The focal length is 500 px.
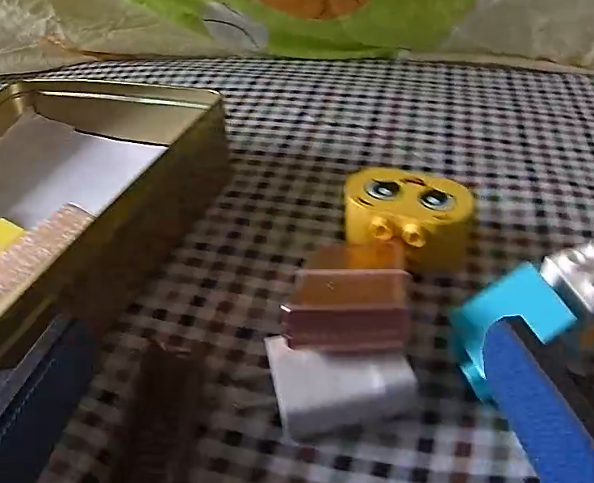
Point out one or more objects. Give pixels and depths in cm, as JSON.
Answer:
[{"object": "face block", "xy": [406, 216], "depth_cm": 22.0}, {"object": "adapter", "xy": [342, 391], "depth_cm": 16.4}, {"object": "stacked brick", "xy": [345, 304], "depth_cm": 16.3}]

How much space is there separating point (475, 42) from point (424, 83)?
0.210ft

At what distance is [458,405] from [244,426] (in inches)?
3.16

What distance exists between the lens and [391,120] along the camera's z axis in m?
0.356

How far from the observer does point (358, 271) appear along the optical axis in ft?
0.625

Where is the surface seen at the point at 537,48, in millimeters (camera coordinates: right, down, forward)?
(224, -170, 393)

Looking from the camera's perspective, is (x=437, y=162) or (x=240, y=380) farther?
(x=437, y=162)

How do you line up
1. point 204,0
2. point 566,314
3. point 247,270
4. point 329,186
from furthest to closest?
point 204,0
point 329,186
point 247,270
point 566,314

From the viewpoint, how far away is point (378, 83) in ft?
1.360

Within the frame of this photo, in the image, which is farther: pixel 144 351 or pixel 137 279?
pixel 137 279

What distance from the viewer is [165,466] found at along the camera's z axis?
16.2 centimetres

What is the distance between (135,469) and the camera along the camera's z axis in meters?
0.159

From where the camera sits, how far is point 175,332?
213 millimetres

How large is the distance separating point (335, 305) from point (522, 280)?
7.1cm

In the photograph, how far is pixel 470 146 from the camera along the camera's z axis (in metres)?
0.323

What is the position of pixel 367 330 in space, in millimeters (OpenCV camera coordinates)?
(23, 30, 163)

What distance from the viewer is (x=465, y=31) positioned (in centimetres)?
39.3
